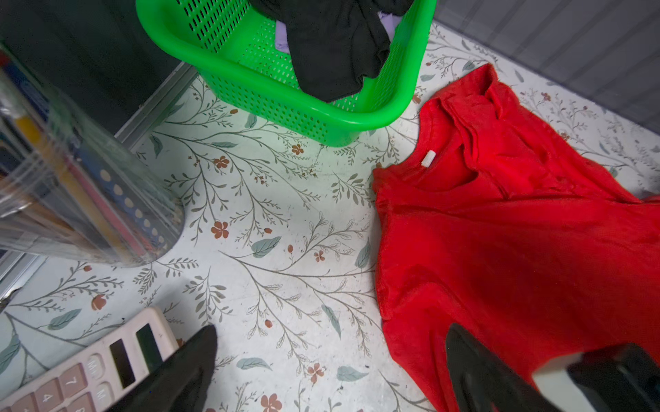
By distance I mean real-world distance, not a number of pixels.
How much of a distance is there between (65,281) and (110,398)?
11.2 centimetres

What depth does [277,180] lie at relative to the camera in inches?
10.85

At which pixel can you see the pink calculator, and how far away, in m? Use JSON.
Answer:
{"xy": [76, 373], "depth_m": 0.175}

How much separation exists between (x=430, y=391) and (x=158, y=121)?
1.327ft

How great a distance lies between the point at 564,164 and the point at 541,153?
0.109 feet

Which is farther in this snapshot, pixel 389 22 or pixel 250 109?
pixel 389 22

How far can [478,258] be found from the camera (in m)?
0.28

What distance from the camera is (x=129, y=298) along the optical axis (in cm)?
21.4

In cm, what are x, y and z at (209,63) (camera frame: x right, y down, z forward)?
(-10.3, -11.4, 19.6)

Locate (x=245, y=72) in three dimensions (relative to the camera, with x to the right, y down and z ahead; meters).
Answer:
(-0.072, -0.106, 0.197)

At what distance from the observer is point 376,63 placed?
0.33 metres

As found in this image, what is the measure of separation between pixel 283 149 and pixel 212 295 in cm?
17.0

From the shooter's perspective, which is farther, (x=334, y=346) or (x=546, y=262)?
(x=546, y=262)

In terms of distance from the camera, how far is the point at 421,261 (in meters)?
0.27

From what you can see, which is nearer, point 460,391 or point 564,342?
point 460,391

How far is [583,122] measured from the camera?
0.40m

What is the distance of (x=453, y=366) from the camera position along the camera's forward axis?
8.9 centimetres

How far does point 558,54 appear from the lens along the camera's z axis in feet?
1.38
